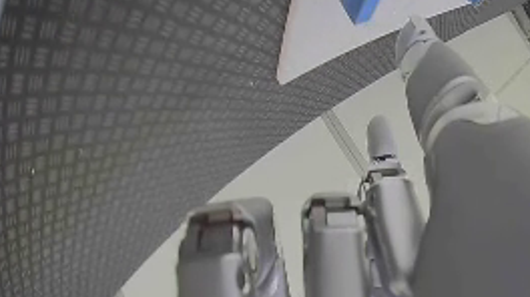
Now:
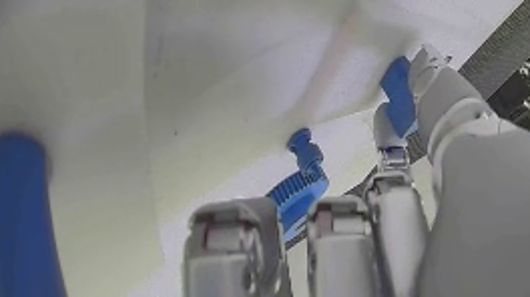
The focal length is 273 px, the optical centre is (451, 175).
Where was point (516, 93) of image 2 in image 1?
out of view
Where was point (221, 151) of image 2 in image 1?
out of view
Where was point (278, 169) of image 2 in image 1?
out of view
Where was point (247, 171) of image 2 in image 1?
out of view
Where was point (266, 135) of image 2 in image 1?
out of view
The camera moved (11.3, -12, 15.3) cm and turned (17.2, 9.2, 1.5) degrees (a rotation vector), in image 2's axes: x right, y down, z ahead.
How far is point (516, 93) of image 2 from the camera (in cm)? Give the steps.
In image 1: out of view, so can't triangulate
Depth by eye ~ 186.0 cm
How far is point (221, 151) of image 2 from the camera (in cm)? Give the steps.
In image 1: out of view, so can't triangulate
Depth by eye ~ 8.1 cm
